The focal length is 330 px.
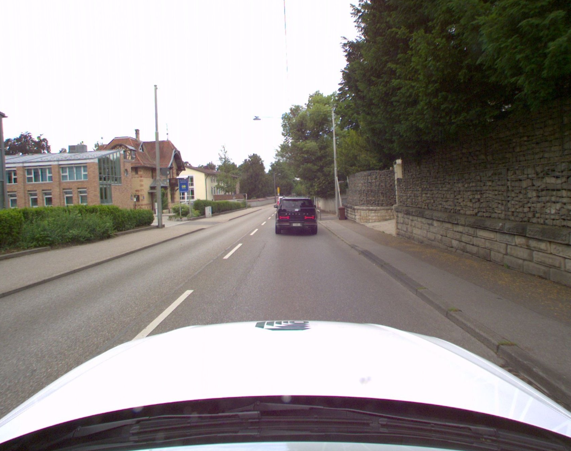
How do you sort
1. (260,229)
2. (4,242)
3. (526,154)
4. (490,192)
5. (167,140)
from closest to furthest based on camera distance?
(526,154), (490,192), (4,242), (260,229), (167,140)

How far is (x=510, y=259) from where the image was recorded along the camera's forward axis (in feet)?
20.3

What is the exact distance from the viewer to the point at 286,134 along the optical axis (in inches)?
1323

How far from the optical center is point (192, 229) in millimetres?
18964

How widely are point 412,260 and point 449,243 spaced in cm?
172

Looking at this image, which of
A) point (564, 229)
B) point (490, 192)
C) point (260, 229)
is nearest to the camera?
point (564, 229)

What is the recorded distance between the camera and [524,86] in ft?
13.0

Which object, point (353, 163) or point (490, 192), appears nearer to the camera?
point (490, 192)

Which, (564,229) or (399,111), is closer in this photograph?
(564,229)

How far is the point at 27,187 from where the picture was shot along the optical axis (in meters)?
31.6

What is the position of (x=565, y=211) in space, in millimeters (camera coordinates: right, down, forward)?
(4192, -222, 5032)

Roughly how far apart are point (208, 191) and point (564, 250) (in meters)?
74.7

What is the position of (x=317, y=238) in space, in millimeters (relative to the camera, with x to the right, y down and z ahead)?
(1257, 473, 13466)

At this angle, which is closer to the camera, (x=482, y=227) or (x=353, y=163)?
(x=482, y=227)

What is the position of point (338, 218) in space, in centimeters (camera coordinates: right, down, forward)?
(378, -57, 2360)

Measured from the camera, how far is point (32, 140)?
6788cm

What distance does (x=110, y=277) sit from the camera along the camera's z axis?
23.7 ft

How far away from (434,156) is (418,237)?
252cm

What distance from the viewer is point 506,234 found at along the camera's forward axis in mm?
6241

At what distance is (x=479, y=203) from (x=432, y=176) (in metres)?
2.41

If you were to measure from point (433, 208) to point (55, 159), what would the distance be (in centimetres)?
3632

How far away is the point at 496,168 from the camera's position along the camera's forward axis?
21.8ft

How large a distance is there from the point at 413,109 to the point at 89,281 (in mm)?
7540
